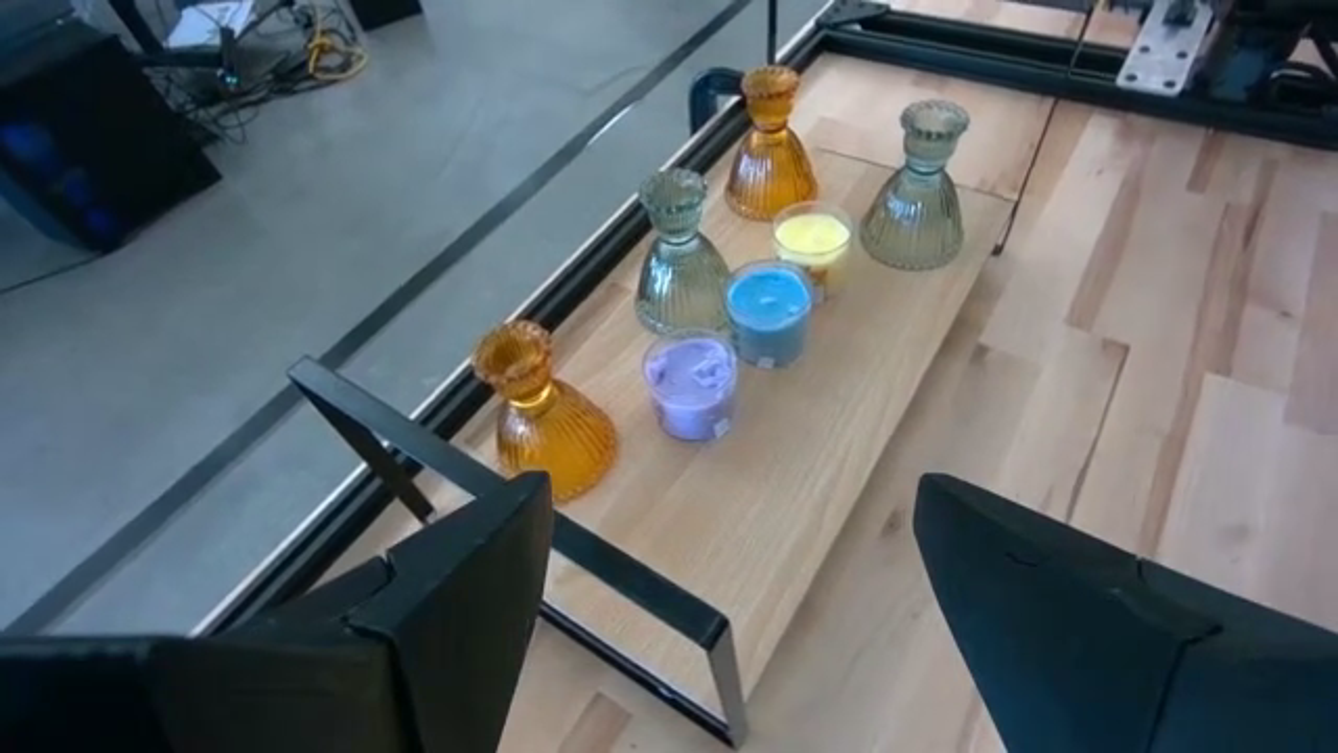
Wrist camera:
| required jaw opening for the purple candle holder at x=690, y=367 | 1.8 inches. |
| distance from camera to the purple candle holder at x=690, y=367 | 14.8 inches. |
